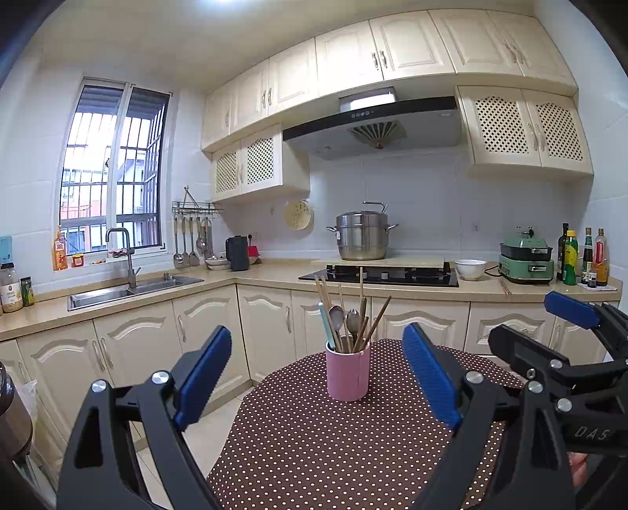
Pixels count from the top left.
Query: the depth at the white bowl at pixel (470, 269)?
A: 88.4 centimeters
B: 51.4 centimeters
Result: A
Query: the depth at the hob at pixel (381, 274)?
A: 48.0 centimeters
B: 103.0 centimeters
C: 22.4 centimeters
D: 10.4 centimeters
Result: B
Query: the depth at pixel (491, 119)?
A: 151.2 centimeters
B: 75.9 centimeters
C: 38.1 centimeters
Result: B
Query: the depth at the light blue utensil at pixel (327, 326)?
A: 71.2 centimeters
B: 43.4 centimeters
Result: B
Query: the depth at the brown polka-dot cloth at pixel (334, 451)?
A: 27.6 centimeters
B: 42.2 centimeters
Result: A
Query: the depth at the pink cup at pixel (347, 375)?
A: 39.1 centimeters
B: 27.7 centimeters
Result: A
